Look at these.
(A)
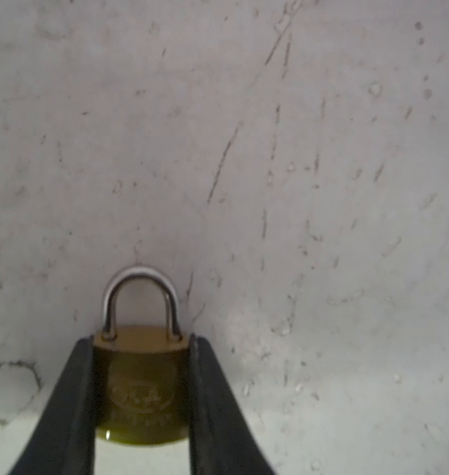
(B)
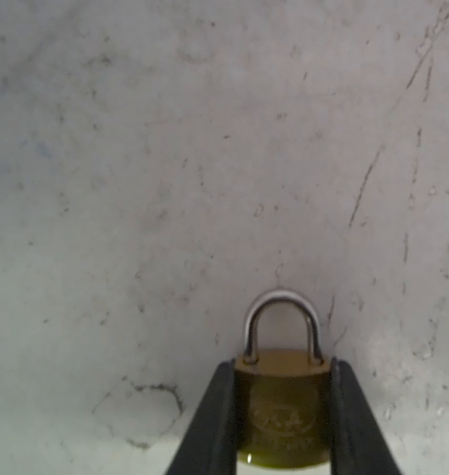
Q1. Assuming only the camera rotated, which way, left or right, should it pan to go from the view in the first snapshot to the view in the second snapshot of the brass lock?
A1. left

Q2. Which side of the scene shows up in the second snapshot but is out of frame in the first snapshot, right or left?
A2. left

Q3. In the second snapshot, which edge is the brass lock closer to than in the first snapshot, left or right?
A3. right

